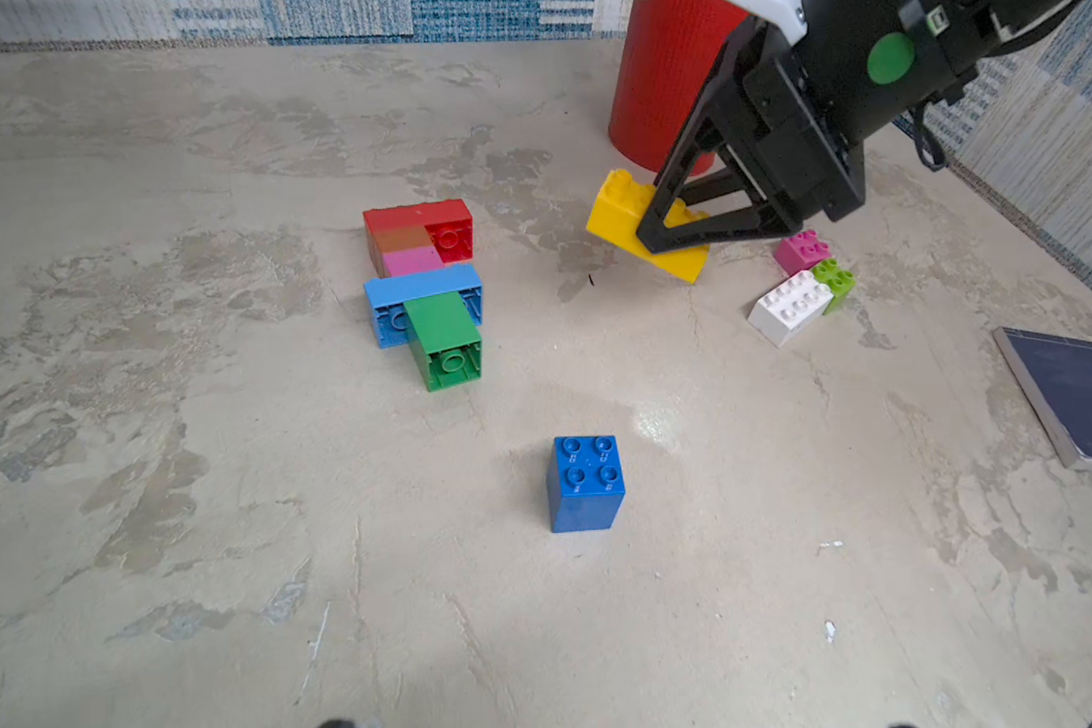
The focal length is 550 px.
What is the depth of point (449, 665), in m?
0.237
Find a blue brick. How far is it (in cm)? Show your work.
Position in the image: (584, 479)
Endpoints: (584, 436), (588, 529)
Apparent span = sqrt((588 - 584)^2 + (529 - 436)^2) = 93 px
True span ≈ 4.4 cm
Depth = focal length * true span / apparent span = 550 * 4.4 / 93 = 26.0 cm
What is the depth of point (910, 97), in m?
0.209
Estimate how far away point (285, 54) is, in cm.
45.8
